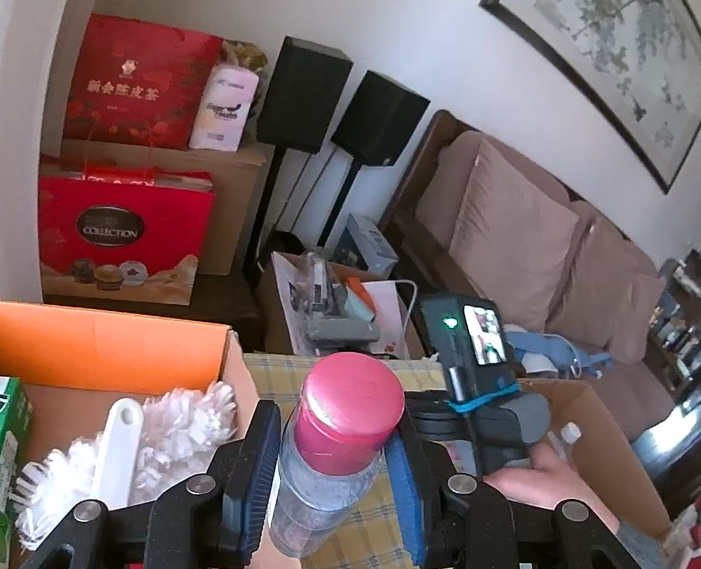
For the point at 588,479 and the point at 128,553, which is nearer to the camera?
the point at 128,553

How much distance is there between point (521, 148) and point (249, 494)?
145.6 cm

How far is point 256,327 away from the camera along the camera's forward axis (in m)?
0.74

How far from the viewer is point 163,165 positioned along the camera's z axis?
0.57m

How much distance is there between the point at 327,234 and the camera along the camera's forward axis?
3.718 feet

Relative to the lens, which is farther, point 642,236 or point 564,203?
point 642,236

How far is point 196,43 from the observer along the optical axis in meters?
0.48

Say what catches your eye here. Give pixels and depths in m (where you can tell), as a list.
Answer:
- orange box (97, 331): 0.252 m
- clear bottle (327, 473)

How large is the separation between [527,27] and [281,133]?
3.089ft

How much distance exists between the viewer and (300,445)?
0.339 feet

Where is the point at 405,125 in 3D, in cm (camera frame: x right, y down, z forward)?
(14.4, -41.1, 91.8)

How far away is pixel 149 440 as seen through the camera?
218 mm

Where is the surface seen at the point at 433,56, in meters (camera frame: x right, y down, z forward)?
(0.247, -0.671, 0.959)

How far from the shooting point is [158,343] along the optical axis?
278 mm

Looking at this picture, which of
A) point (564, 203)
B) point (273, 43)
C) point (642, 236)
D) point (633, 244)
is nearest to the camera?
point (273, 43)

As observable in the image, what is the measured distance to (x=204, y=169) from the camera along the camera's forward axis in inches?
24.33

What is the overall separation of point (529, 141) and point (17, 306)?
1489 millimetres

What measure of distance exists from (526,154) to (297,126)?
942 mm
